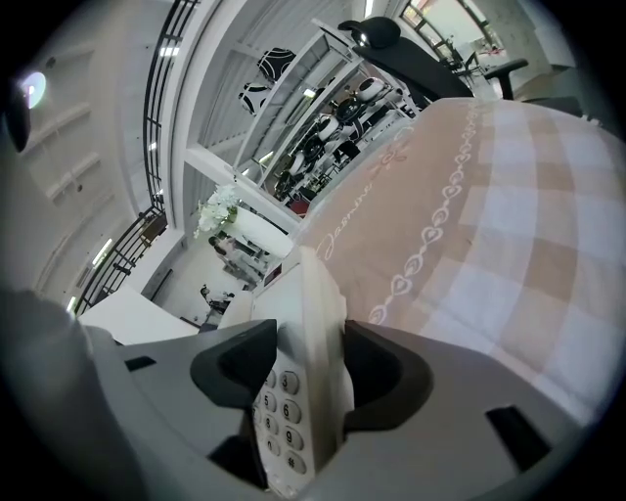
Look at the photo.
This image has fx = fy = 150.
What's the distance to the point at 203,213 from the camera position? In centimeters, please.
Approx. 28.7 cm.

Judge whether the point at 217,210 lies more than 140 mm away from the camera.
Yes.

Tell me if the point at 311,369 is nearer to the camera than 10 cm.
Yes.

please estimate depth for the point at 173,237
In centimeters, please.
Approx. 295.9 cm.

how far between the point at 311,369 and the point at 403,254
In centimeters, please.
Approx. 11.7 cm.

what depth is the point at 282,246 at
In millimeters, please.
Approx. 406 mm.

